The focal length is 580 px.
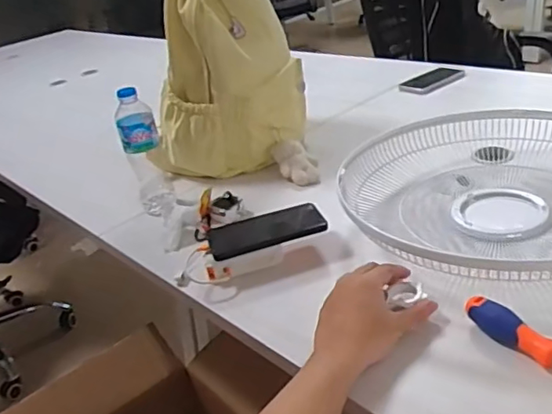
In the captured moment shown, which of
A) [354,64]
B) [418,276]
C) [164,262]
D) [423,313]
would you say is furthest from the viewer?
[354,64]

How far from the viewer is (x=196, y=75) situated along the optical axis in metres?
1.079

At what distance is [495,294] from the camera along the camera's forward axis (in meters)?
0.681

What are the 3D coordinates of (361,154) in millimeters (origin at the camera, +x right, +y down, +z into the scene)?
(139, -87, 944)

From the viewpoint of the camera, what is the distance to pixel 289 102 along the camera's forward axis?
113.4 cm

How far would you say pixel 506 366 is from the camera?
57.8 centimetres

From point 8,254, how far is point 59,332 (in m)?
0.461

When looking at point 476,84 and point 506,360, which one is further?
point 476,84

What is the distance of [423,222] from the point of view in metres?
0.865

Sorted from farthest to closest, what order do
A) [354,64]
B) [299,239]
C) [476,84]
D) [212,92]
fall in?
[354,64] → [476,84] → [212,92] → [299,239]

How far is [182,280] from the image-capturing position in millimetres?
825

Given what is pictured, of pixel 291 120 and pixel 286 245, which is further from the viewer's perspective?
pixel 291 120

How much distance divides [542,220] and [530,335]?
266 mm

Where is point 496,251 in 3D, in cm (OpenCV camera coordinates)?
(30.3, 6.1, 78.9)

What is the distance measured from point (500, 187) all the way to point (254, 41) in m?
0.509

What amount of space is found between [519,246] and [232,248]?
39.3 cm

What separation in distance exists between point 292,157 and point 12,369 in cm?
138.0

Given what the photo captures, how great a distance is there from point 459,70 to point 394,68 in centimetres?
18.3

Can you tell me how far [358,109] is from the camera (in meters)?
1.359

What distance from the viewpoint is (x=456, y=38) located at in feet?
6.906

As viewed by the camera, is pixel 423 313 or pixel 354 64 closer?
pixel 423 313

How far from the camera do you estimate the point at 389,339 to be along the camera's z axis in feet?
2.040

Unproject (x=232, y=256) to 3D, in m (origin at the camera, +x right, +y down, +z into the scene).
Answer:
(-0.061, 0.069, 0.810)
